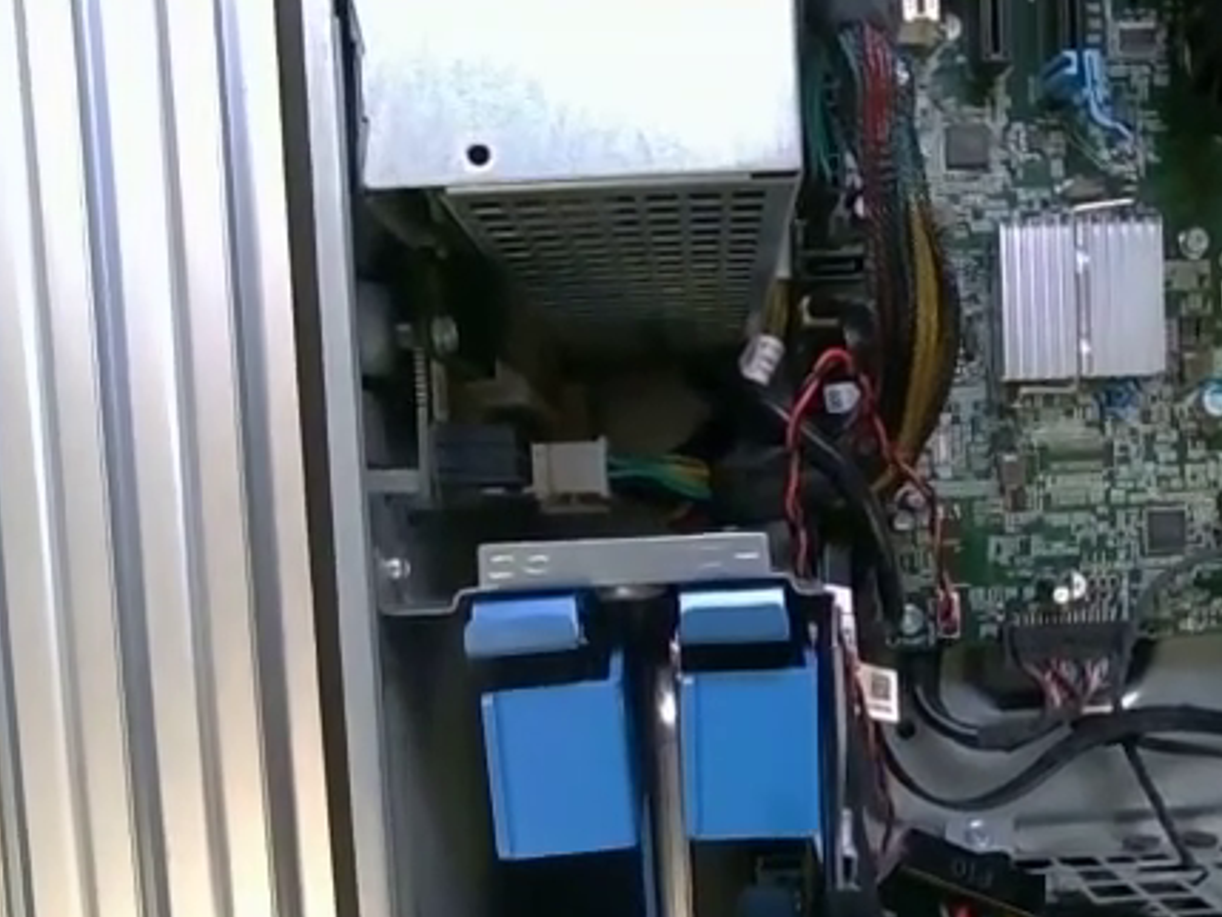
[request] Tell me the width of the blue bracket at pixel column 747, row 716 in the real world. No need to be exact.
[reply] 2 centimetres
[request] So how long's the blue bracket at pixel column 747, row 716? No need to be exact.
[reply] 4 centimetres
[request] What's the distance from my viewpoint to the blue bracket at pixel column 747, row 716? No need to be exact.
[reply] 17 centimetres
